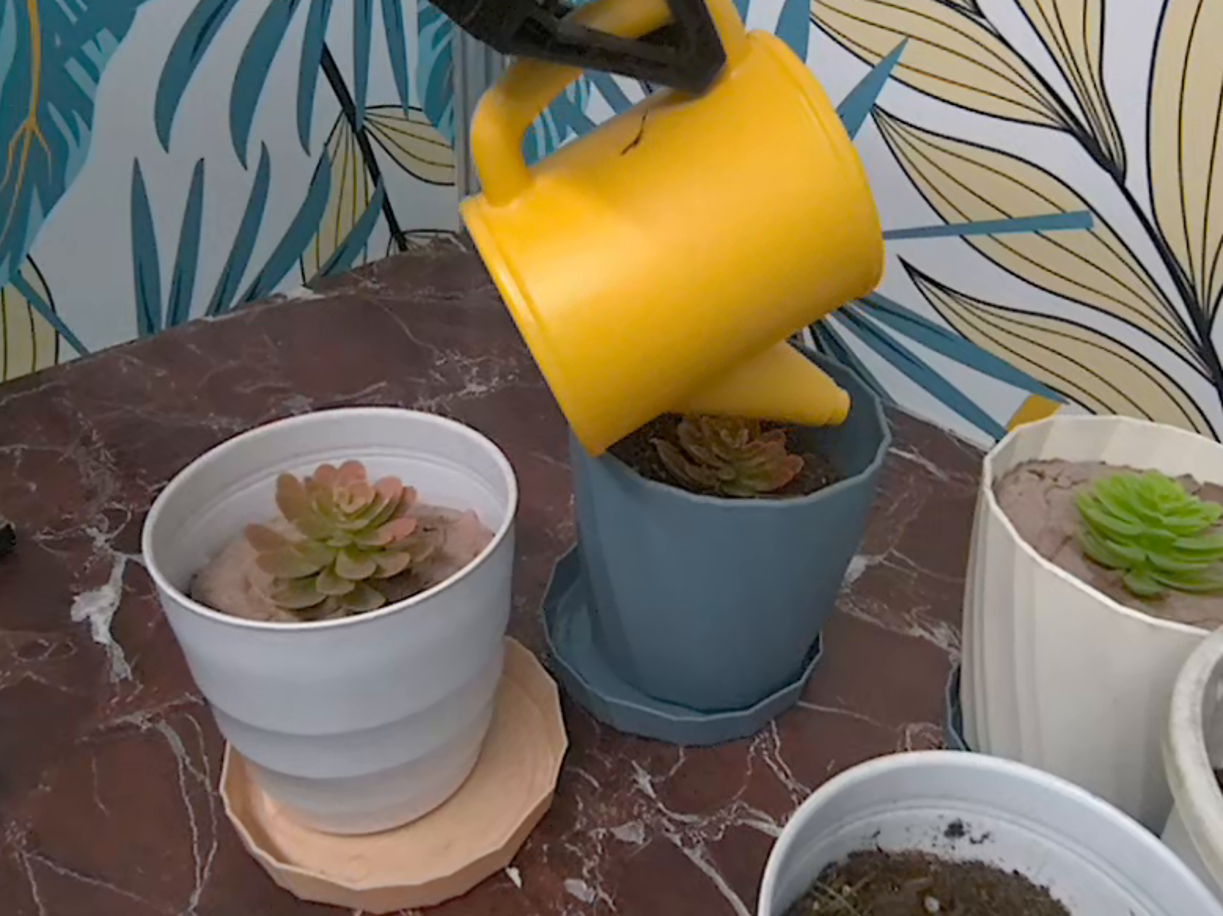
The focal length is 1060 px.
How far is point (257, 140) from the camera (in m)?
0.762
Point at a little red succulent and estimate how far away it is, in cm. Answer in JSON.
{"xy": [722, 453], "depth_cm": 42.5}
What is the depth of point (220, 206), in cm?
76.1
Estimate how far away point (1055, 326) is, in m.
0.680
